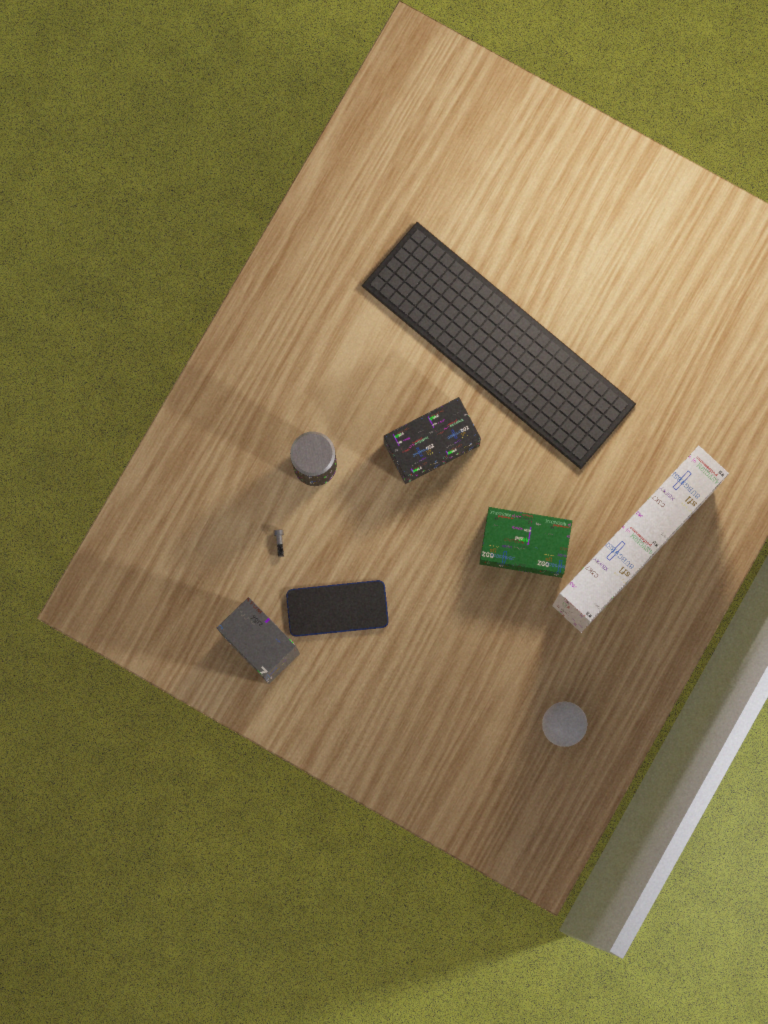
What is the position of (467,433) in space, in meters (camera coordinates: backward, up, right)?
(-4.184, 0.116, 0.124)

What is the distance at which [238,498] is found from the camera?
4.254 meters

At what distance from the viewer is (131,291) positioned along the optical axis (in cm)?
515.1

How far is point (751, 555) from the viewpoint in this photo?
166.88 inches

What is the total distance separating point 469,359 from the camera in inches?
167.87

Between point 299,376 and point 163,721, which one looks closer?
point 299,376

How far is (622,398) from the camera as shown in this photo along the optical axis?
425.5 cm

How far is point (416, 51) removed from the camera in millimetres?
4338

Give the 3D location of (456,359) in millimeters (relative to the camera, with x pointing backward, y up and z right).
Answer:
(-4264, 230, 110)

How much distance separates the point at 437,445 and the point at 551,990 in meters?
1.262

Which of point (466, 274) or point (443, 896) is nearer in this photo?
point (466, 274)

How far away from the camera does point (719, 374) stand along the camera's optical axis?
4.273 metres

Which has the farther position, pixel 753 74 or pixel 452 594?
pixel 753 74

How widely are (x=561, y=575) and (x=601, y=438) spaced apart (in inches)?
8.62

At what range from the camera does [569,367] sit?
425.9 cm

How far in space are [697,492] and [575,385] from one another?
0.306 metres

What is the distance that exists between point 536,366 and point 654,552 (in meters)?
0.386
